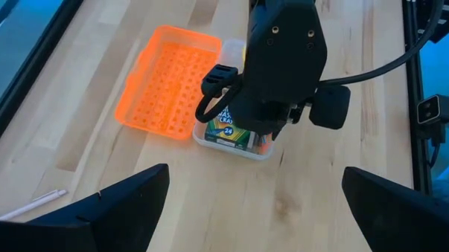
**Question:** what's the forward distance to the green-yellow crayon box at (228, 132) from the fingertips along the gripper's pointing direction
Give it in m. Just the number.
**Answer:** 0.268

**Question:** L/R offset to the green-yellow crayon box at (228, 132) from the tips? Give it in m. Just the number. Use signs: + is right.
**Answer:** -0.021

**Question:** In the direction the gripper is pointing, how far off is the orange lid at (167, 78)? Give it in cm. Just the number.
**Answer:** 37.3

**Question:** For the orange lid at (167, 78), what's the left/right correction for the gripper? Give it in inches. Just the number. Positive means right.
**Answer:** -5.5

